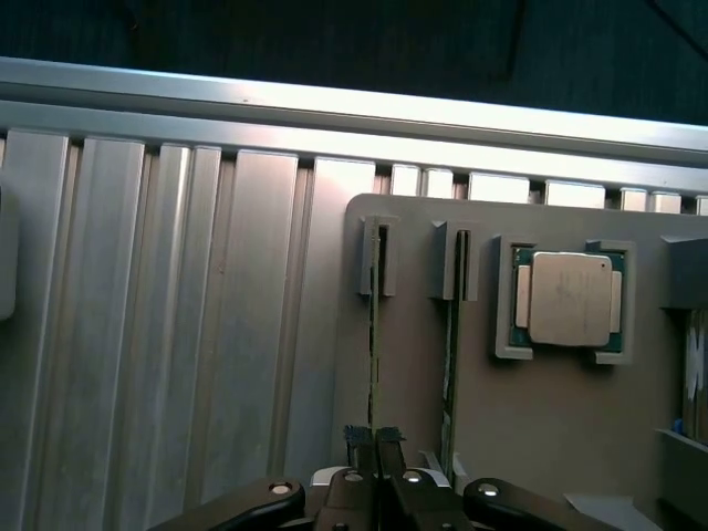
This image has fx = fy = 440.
<question>distance from camera to point (269, 508)?</question>
<answer>From the lens, point (269, 508) is about 0.082 meters away.</answer>
<question>What's the distance to point (331, 283) from the camera position?</question>
<answer>Point (331, 283) sits 0.219 meters from the camera.</answer>
<question>0.11 meters: is point (418, 311) farther than that from the camera?</question>
<answer>Yes.</answer>
<question>How far from the camera would you say point (111, 478) is?</question>
<answer>Relative to the camera, point (111, 478) sits at a depth of 0.216 meters.</answer>
<question>Give me the depth of point (148, 126).</question>
<answer>Point (148, 126) appears at a camera distance of 0.223 meters.</answer>
<question>how far is point (148, 126) from point (418, 311) in real life</question>
<answer>The distance from point (418, 311) to point (148, 126) is 0.167 meters.</answer>
